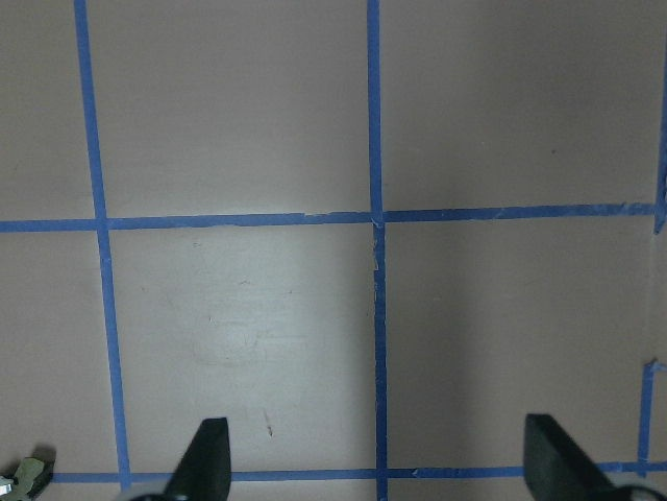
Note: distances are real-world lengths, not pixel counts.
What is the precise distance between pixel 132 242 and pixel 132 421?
6.61 inches

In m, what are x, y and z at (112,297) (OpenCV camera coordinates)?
(-0.202, 0.043, 0.431)

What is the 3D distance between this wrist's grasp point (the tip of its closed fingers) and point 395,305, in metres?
0.27

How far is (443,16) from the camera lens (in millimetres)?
392

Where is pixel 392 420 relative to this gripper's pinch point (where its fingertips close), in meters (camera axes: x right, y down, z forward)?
(0.038, 0.099, 0.284)

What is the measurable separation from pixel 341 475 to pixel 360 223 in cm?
23.7

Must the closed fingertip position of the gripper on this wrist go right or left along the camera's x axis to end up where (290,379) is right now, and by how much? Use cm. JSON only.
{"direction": "left", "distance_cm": 5.6}

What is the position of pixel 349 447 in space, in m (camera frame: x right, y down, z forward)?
(0.011, 0.184, 0.449)

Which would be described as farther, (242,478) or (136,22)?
(242,478)

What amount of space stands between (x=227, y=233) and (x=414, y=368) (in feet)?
0.68

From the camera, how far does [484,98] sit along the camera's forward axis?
401mm

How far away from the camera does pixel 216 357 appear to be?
438mm

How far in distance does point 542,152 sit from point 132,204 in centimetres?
35.4

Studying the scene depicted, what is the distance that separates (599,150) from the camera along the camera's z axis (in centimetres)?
40.5

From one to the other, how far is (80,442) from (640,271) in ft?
1.75

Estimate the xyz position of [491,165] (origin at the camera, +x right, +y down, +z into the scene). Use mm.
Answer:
(130, -71, 409)

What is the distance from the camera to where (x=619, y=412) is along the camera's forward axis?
439mm

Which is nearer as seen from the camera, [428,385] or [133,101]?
[133,101]

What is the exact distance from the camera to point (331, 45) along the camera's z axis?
0.40 m

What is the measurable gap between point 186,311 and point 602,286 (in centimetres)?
36.9

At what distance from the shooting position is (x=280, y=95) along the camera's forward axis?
0.40 metres

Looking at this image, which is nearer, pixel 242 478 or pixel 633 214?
pixel 633 214

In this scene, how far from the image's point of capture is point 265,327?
0.43m

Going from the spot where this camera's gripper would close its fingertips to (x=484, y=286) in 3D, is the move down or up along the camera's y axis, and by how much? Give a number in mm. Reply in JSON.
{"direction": "up", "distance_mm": 26}

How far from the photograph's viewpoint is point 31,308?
1.421 feet
